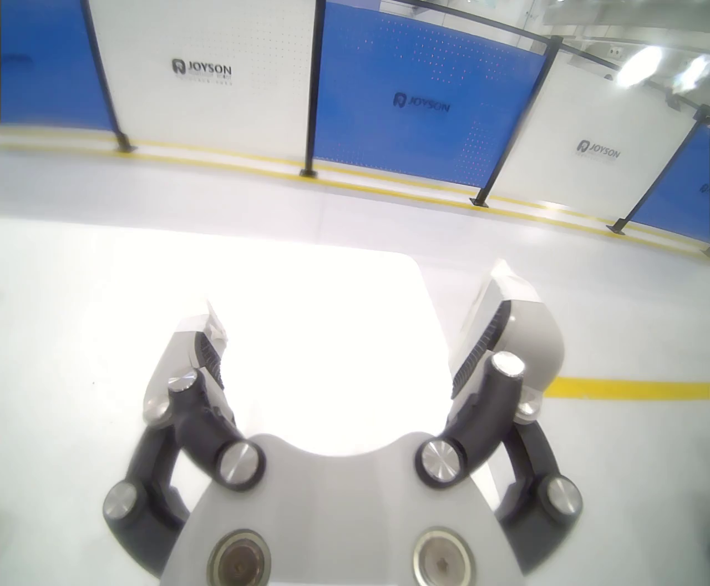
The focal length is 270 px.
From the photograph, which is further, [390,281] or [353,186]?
[353,186]

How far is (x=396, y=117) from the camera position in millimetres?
1855

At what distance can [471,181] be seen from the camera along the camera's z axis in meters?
2.152

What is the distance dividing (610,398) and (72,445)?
5.901 ft

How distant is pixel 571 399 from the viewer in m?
1.125

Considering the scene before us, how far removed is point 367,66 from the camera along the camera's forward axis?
1.661m

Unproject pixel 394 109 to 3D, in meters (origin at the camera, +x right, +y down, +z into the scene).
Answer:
(0.325, -1.186, 1.823)

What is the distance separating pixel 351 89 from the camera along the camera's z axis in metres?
1.748

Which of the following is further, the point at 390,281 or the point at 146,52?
the point at 146,52

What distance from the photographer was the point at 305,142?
199.3cm

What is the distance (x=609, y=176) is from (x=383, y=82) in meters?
2.003

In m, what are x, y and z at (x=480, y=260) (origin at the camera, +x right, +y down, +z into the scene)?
(0.843, -0.123, 1.671)

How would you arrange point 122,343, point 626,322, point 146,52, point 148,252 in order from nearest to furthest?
point 122,343
point 148,252
point 626,322
point 146,52

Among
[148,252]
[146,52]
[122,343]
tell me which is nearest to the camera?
[122,343]

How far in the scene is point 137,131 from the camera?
77.02 inches

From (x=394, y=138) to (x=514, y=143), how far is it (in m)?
0.909

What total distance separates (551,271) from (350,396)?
6.482ft

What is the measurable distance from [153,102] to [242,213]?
113.9 centimetres

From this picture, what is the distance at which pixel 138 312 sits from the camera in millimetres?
318

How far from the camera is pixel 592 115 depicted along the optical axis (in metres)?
1.768

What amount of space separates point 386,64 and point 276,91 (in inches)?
29.33

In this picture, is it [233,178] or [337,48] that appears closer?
[337,48]

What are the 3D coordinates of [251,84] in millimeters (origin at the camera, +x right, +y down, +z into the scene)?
(-639, -1306, 1743)
